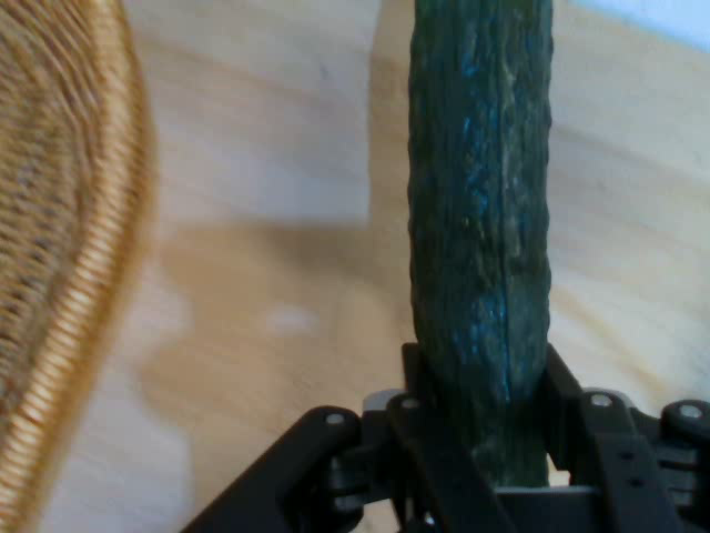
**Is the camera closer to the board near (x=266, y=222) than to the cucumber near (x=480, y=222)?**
No.

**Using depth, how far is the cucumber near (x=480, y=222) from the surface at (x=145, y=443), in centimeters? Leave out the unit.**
16.0

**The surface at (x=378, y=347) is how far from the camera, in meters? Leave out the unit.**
0.247

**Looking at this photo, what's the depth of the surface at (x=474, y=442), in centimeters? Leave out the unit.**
15.5

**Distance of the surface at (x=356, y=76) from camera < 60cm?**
Yes.

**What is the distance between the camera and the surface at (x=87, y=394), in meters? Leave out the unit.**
0.248

